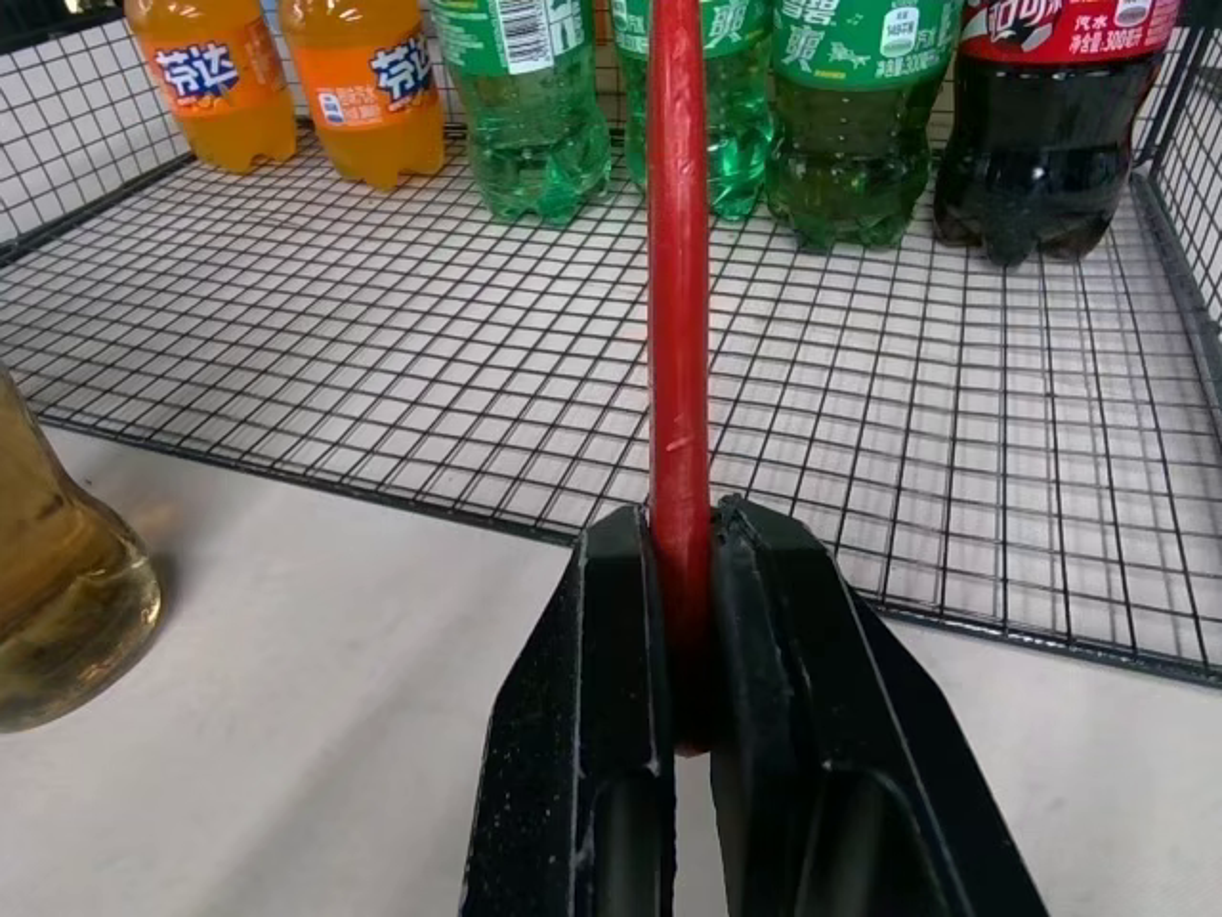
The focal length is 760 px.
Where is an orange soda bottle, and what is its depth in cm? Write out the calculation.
Position in the image: (210, 48)
Opposite edges: (167, 95), (276, 53)
Apparent size = sqrt((276 - 167)^2 + (95 - 53)^2) = 117 px
True size ≈ 5.8 cm
Distance = focal length * true size / apparent size = 760 * 5.8 / 117 = 37.7 cm
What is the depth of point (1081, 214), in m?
0.258
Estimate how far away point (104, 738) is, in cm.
16.8
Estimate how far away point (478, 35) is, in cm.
27.4
